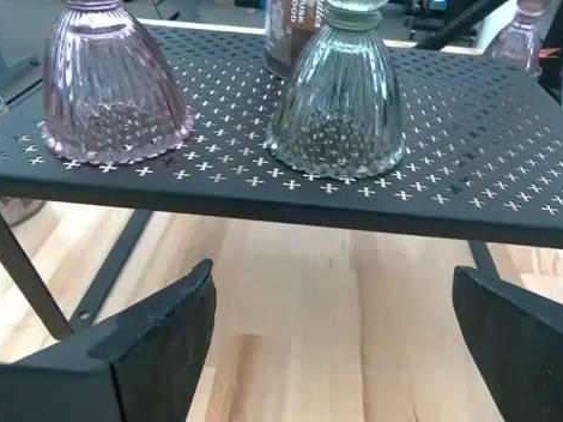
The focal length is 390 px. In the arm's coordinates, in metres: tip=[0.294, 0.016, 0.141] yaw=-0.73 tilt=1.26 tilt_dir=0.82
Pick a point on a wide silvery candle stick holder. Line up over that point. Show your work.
Wide silvery candle stick holder: at (333, 133)
Going straight down, the gripper lands: below the picture
Gap right in the picture ≈ 0.002 m
Gap up in the picture ≈ 0.079 m
Picture right, in the arm's axes = (cos(yaw), sin(yaw)) = (cos(-0.73), sin(-0.73)) = (0.745, -0.667)
Picture up, in the arm's axes = (-sin(yaw), cos(yaw)) = (0.667, 0.745)
Move = gap right * picture right + gap up * picture up = 0.002 * (0.745, -0.667) + 0.079 * (0.667, 0.745) = (0.054, 0.058) m
Goal = tip + move = (0.294, 0.016) + (0.054, 0.058) = (0.348, 0.074) m
Distance to move = sqrt(0.054^2 + 0.058^2) = 0.079 m
Lined up to begin with (within 0.02 m)? 0.079 >= 0.02, so no
